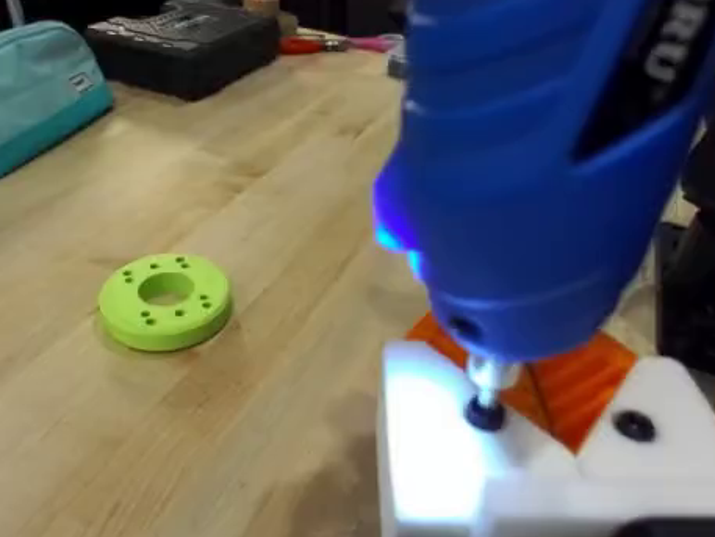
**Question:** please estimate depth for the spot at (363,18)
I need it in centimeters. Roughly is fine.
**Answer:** approximately 173 centimeters

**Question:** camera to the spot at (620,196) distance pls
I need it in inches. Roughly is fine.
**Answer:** approximately 4 inches

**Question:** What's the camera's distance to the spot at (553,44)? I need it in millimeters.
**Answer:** approximately 93 millimeters

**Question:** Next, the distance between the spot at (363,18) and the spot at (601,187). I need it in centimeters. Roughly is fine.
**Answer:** approximately 179 centimeters

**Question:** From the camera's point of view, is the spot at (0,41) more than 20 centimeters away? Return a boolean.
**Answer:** true

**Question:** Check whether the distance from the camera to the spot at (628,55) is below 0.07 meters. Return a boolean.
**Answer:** false

